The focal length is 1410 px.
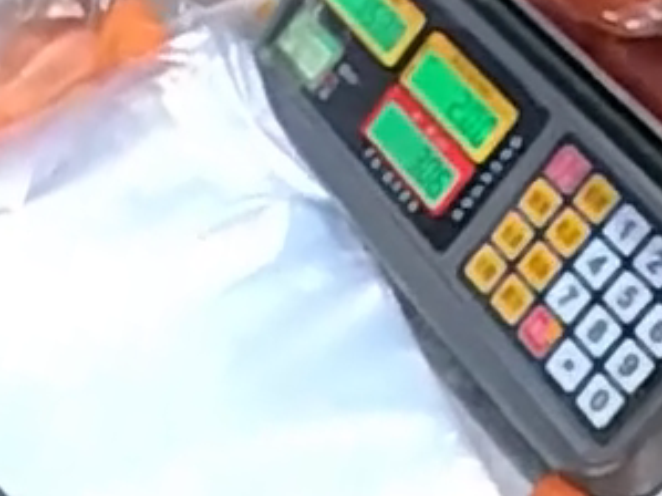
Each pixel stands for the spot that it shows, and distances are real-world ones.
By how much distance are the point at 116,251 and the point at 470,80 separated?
0.672 feet

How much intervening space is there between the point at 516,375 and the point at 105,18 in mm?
294

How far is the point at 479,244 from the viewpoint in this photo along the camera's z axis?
645mm

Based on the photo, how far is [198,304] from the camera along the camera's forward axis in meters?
0.714

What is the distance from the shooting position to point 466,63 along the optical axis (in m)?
0.669

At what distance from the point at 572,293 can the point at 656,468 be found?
8.1 centimetres

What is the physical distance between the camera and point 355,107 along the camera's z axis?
70.9cm

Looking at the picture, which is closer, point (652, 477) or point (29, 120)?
point (652, 477)

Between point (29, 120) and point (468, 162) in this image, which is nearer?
point (468, 162)

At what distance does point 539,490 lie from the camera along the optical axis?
60.3 centimetres

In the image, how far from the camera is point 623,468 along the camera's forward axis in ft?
1.899

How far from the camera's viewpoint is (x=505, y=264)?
63.0cm

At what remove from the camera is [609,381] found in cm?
58.2

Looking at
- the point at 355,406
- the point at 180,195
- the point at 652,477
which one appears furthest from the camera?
the point at 180,195

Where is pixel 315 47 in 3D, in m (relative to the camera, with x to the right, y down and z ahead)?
(-0.008, -0.105, 0.743)

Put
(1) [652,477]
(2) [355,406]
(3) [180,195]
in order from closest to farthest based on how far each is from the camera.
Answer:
(1) [652,477] → (2) [355,406] → (3) [180,195]

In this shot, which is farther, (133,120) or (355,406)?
(133,120)

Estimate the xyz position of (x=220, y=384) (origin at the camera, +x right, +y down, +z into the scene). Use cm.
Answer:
(-5.1, 6.3, 67.4)

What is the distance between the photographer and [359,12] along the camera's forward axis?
2.409ft

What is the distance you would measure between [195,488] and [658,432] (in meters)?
0.202

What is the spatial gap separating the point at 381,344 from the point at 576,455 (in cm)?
12.7

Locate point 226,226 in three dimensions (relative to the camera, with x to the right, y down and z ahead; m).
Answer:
(-0.053, -0.011, 0.737)

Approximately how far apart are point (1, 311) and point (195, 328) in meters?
0.097
